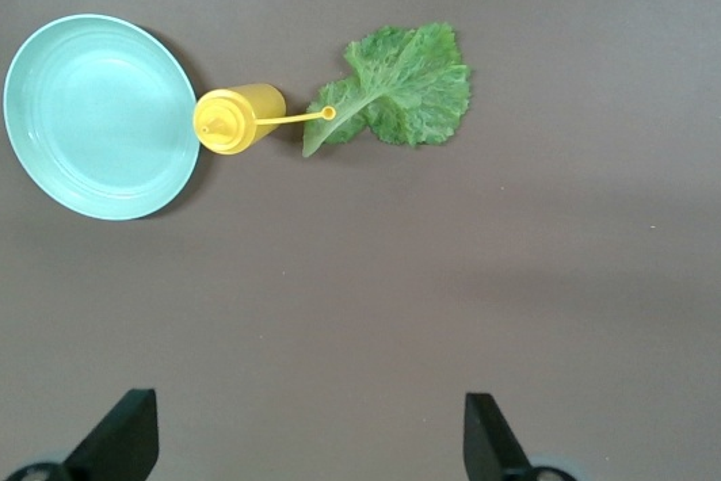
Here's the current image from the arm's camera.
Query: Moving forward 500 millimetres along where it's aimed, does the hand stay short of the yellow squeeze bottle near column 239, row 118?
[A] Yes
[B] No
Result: B
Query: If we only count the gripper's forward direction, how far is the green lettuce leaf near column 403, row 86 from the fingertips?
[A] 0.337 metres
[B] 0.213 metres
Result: A
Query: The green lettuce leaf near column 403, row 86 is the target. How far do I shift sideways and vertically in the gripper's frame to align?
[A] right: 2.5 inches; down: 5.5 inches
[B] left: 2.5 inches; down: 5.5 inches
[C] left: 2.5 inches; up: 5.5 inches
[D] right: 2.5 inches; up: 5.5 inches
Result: D
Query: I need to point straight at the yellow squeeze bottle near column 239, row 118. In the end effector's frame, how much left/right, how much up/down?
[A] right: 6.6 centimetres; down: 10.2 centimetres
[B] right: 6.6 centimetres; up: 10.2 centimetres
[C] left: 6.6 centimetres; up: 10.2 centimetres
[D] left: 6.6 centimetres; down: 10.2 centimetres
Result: C
